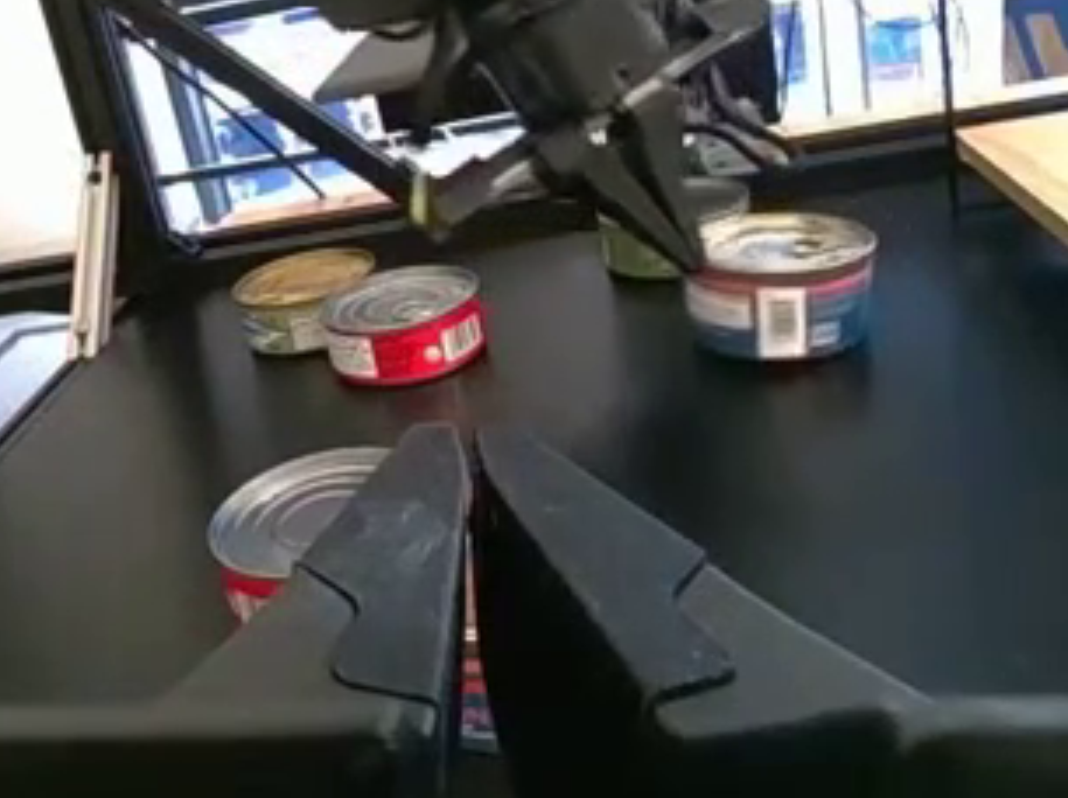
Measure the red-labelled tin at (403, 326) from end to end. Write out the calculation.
True size ~ 7.7 cm
Edges: (328, 339), (480, 314)
Apparent size = sqrt((480 - 328)**2 + (339 - 314)**2) = 154 px
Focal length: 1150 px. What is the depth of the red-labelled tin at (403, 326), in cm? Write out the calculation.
Distance = focal length * true size / apparent size = 1150 * 7.7 / 154 = 57.5 cm
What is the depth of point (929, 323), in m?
0.522
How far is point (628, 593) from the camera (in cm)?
7.2
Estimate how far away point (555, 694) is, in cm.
7.6
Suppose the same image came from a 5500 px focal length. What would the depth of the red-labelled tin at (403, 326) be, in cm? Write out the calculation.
Distance = focal length * true size / apparent size = 5500 * 7.7 / 154 = 275.0 cm
